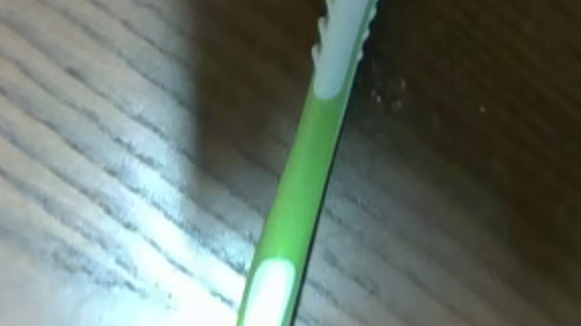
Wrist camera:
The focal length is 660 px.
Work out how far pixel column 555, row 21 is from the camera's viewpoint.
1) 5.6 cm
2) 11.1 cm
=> 2
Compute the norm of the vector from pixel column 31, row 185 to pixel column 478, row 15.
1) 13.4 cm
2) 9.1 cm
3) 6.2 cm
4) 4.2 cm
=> 2
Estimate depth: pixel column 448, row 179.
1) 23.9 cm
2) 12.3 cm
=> 2
